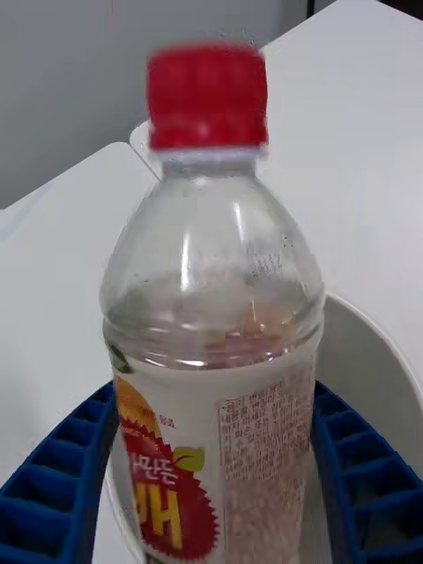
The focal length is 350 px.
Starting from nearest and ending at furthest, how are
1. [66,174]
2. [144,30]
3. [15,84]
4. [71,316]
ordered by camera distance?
[71,316]
[66,174]
[15,84]
[144,30]

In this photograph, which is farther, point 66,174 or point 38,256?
point 66,174

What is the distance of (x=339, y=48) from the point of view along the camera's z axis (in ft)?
2.208

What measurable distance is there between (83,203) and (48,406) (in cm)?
35.3

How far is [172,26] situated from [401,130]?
86.7 cm

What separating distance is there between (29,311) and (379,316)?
0.519m

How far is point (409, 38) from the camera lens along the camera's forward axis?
2.122 feet

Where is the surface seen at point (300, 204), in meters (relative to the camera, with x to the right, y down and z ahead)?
(0.144, -0.126, 0.542)

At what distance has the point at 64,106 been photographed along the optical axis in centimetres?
103.6

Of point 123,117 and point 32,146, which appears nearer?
point 32,146

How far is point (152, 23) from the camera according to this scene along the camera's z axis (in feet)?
3.380

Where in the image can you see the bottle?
(212,292)

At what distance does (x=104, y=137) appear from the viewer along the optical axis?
3.847 ft

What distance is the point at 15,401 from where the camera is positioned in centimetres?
49.0

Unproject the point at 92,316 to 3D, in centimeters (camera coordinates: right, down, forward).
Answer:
(-17.5, 4.9, 52.8)

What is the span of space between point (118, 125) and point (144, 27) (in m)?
0.296

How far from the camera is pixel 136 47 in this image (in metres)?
1.046

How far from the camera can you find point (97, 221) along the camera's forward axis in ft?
1.986
